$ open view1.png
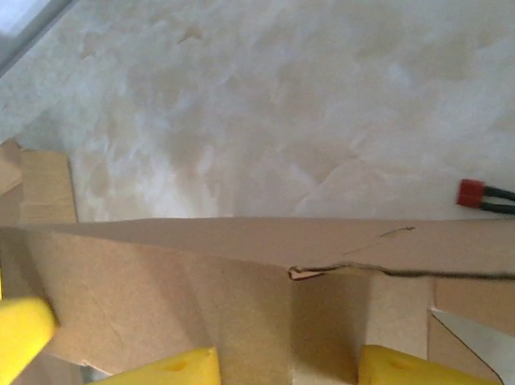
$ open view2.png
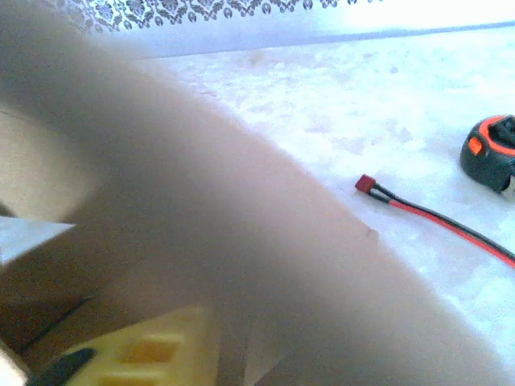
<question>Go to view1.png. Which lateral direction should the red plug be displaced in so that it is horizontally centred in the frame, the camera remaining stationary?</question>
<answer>left</answer>
